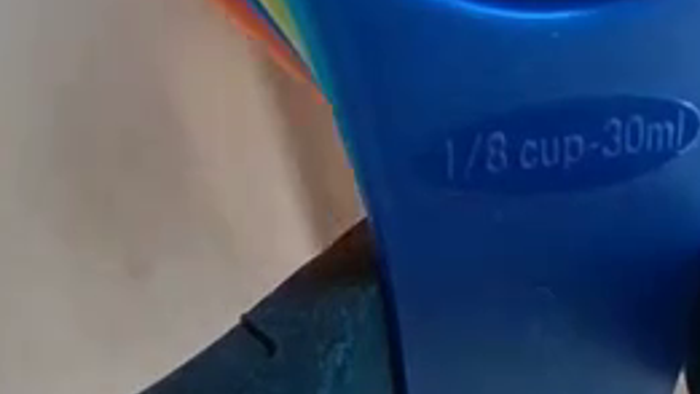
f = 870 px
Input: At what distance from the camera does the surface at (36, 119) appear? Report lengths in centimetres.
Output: 15.4
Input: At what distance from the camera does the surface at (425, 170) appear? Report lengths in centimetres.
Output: 7.5
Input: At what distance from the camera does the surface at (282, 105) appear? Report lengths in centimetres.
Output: 15.6
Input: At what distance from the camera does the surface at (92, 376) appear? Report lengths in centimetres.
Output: 16.4
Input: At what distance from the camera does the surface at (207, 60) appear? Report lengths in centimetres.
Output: 15.4
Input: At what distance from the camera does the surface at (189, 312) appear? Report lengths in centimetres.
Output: 16.3
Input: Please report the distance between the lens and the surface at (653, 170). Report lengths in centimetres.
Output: 7.6
